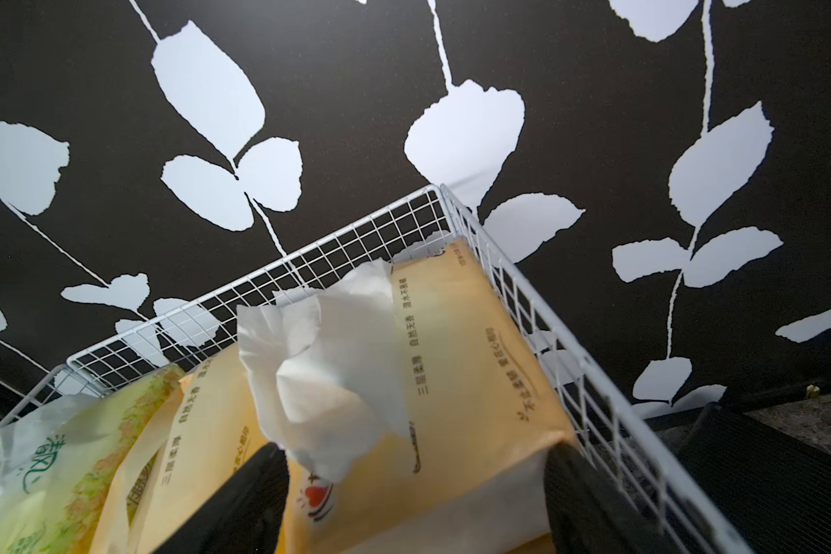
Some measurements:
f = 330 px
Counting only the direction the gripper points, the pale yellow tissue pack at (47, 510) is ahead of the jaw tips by 2 centimetres.
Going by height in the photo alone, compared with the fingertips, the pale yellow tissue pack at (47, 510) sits lower.
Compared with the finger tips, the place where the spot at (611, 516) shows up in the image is lower.
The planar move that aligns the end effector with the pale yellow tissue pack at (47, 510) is 16 centimetres left and 6 centimetres down.
